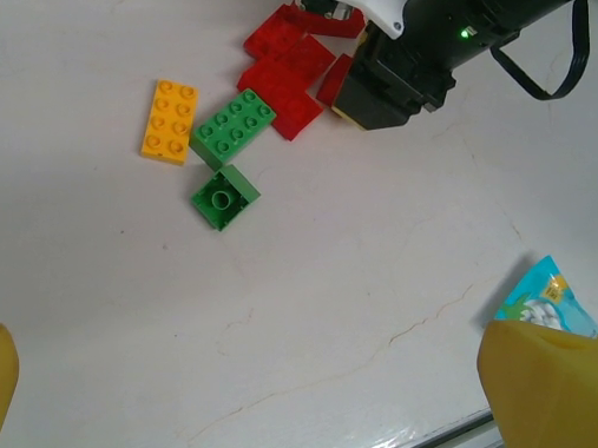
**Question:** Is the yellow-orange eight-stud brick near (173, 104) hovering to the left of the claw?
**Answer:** yes

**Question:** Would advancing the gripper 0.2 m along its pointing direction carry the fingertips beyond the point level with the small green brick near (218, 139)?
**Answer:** no

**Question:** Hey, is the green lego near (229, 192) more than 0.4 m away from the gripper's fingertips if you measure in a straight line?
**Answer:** no

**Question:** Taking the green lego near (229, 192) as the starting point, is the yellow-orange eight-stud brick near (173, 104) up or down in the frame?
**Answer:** up

